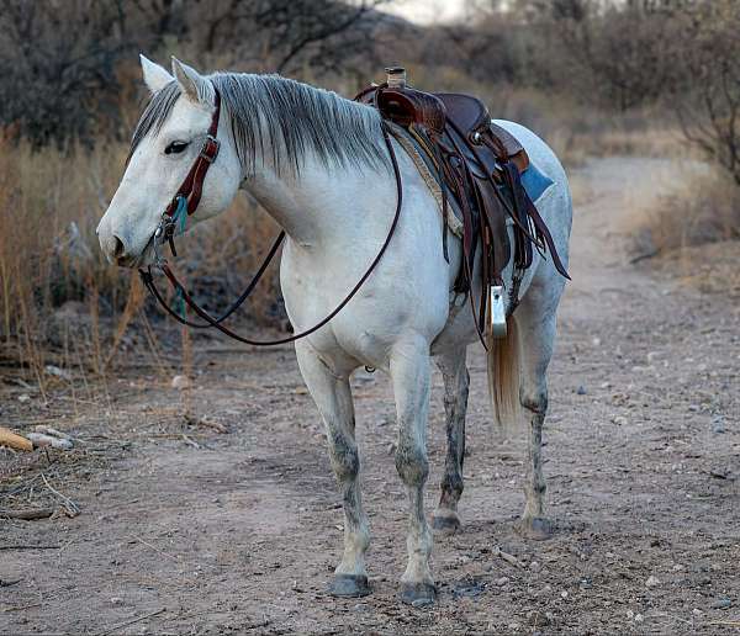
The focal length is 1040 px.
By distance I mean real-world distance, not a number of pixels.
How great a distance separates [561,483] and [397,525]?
3.33ft

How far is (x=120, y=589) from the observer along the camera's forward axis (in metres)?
3.83

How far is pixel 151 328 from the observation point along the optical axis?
26.1 ft

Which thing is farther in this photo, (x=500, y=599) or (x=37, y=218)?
(x=37, y=218)

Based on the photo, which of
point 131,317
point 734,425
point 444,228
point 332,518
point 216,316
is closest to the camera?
point 444,228

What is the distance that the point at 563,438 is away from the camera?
578 centimetres

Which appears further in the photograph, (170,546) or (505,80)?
(505,80)

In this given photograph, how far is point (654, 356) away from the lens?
7676 millimetres

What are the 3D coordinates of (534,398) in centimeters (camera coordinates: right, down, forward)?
(73, 36, 464)

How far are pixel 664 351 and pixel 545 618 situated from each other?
4.70m

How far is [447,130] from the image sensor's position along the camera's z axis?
4.10m

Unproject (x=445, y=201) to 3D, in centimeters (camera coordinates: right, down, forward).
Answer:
(27, -41, 372)

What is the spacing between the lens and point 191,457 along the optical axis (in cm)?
539

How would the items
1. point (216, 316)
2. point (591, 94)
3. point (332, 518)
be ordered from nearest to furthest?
point (332, 518) < point (216, 316) < point (591, 94)

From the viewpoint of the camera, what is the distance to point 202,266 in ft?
28.3

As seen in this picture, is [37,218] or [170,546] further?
[37,218]

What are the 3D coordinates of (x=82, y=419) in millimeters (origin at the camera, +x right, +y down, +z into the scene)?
(-1648, 582, 5980)

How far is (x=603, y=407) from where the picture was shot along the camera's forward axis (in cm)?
635

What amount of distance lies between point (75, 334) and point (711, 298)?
18.8 feet

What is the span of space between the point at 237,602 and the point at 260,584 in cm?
17

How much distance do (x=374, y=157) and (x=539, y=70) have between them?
27.2 m

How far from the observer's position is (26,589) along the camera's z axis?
3.84m

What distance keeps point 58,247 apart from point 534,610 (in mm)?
5014
